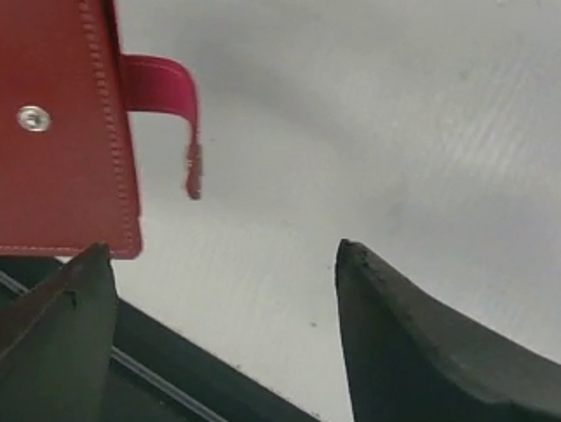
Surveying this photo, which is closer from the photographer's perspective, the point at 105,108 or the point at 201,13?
the point at 105,108

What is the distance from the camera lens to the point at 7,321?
9.5 cm

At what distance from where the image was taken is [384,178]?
1.018 feet

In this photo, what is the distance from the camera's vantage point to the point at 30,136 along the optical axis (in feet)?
0.608

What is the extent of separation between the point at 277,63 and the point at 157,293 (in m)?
0.136

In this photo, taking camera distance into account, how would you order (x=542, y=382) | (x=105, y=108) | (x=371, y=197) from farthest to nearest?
(x=371, y=197)
(x=105, y=108)
(x=542, y=382)

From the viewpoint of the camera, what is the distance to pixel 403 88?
303mm

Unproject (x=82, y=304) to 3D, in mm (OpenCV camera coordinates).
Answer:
(-34, 16, 113)

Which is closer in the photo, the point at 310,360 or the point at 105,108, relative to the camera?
the point at 105,108

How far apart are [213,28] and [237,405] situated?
0.628 ft

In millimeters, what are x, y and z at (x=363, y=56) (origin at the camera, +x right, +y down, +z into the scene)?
(37, -71, 308)

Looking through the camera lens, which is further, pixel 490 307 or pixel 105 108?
pixel 490 307

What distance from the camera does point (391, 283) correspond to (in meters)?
0.117

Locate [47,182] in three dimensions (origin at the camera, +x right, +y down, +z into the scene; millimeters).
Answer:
(-69, -9, 195)

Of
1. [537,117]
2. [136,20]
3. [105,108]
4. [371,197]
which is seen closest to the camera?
[105,108]

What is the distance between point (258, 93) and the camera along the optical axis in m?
0.328

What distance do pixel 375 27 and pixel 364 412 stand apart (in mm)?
220

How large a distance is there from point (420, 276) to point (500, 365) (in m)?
0.229

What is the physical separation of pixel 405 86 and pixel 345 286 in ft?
0.595

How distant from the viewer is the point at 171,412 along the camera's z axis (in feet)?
1.178

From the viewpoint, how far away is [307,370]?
0.335 m

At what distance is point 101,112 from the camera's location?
0.182 meters

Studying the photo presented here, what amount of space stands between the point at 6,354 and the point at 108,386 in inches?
11.99
